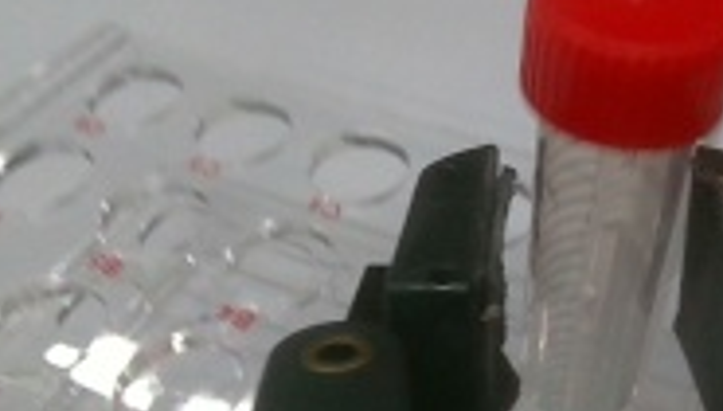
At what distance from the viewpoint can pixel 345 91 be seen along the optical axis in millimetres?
278

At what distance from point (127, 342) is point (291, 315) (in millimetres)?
23

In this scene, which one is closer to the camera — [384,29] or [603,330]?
[603,330]

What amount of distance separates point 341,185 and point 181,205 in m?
0.026

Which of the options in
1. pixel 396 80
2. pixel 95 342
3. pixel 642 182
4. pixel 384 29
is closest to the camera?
pixel 642 182

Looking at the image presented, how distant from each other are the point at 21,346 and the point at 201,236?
2.9 centimetres

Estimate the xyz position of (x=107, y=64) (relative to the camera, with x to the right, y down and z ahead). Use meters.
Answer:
(-0.082, -0.047, 0.299)

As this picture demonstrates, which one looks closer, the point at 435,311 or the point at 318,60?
the point at 435,311

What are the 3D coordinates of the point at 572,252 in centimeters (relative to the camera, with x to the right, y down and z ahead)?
(2.0, 0.4, 7.9)

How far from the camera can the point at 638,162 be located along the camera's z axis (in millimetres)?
69

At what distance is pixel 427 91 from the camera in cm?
27.5

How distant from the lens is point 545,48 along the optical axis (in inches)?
2.68

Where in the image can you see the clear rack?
(37, 275)

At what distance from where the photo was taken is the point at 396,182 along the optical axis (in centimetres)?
14.7

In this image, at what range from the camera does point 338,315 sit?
12.9 centimetres

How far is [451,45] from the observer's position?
293 mm

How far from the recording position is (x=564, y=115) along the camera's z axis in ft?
0.220
